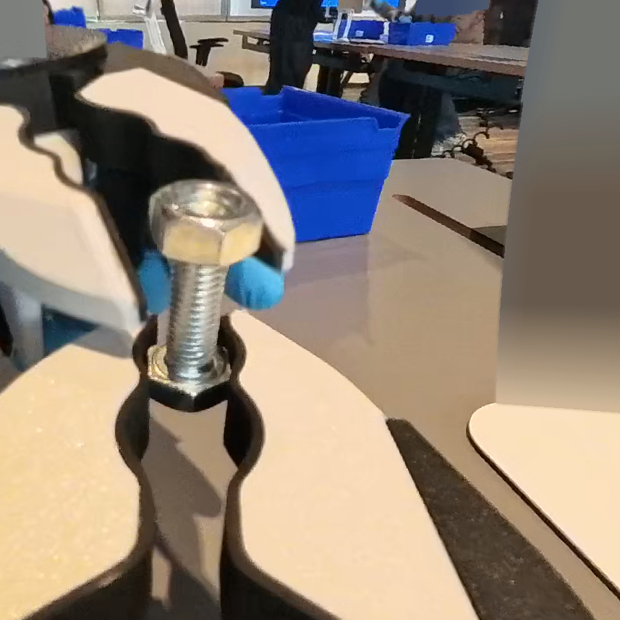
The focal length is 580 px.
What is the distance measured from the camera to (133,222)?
0.17m

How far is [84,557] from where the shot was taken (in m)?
0.07

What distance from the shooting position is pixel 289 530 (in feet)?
0.25

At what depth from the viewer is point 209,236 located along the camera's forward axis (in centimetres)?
8.9

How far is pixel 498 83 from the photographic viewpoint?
2.56 metres

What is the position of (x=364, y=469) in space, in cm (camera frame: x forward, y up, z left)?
(8.8, -2.4, -0.7)

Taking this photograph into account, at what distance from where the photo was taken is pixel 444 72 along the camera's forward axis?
118.72 inches

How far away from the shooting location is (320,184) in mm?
504

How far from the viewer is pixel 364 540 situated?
0.08 metres

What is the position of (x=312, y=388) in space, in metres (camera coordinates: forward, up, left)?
(0.104, -0.014, 0.001)

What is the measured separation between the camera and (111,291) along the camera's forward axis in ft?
0.32

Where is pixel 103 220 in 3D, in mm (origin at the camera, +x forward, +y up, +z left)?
(102, 16, 38)
